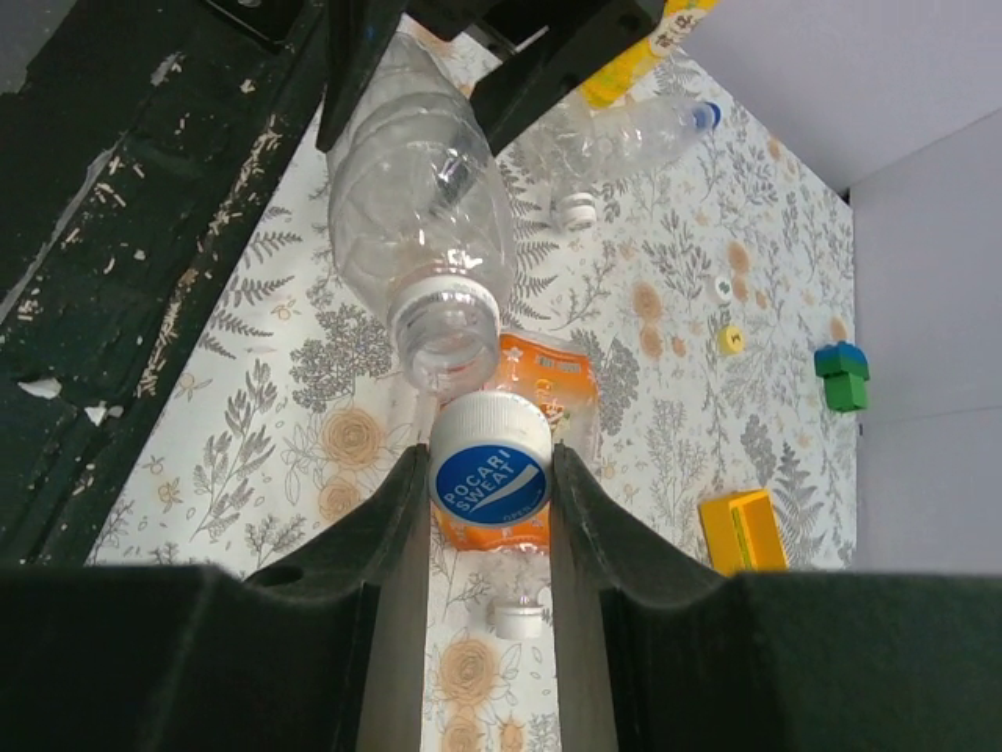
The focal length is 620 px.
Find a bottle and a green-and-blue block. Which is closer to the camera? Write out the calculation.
Bottle: at (423, 227), depth ≈ 17.5 cm
Green-and-blue block: at (843, 387), depth ≈ 72.1 cm
Comparison: 17.5 < 72.1
Closer: bottle
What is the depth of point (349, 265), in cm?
19.1
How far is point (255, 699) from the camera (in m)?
0.030
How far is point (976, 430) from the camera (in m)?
0.660
